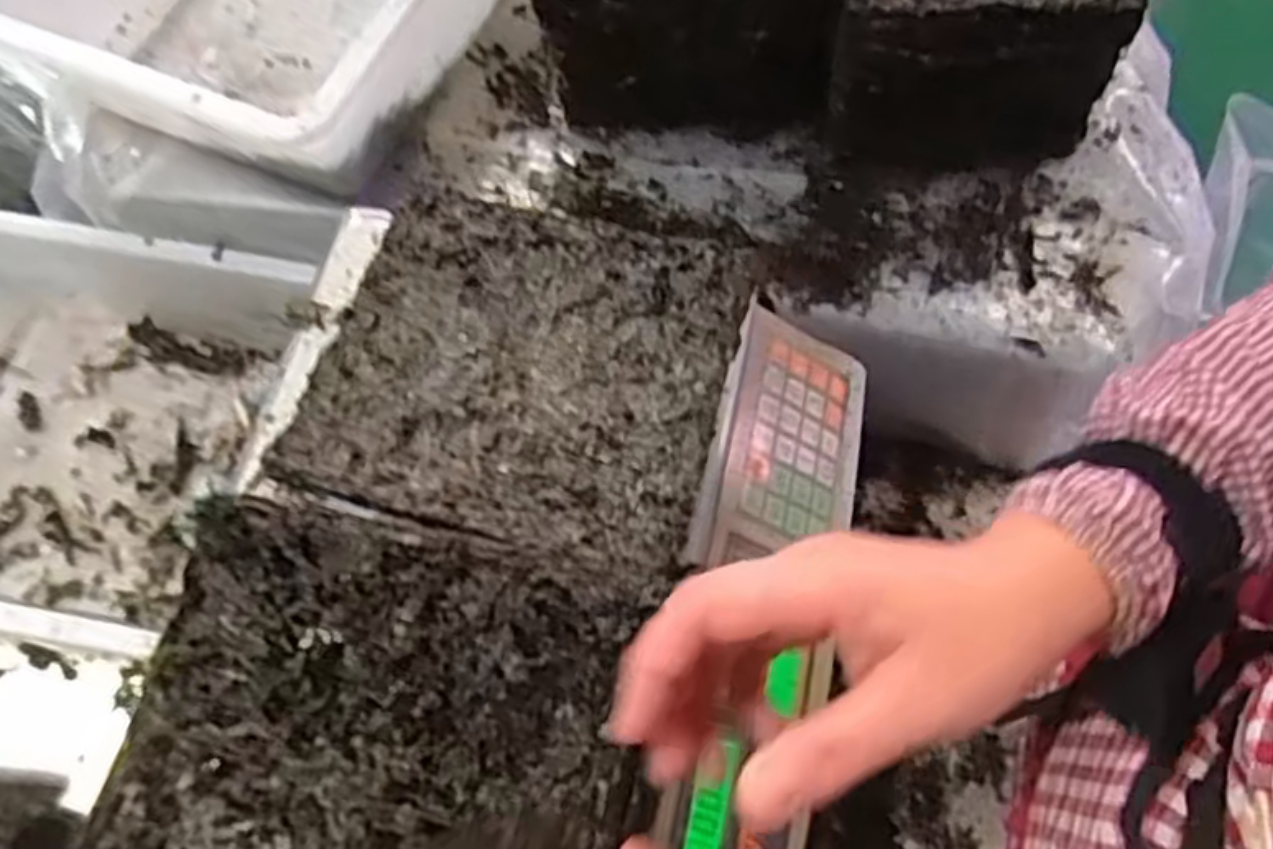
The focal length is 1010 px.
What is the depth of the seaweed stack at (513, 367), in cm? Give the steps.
Edges: (341, 320), (714, 426)
True span: about 19.2 cm
Span in pixels = sqrt((714 - 341)^2 + (426 - 320)^2) = 388 px
Distance from the camera = focal length * true span / span in pixels = 1010 * 19.2 / 388 = 50.0 cm
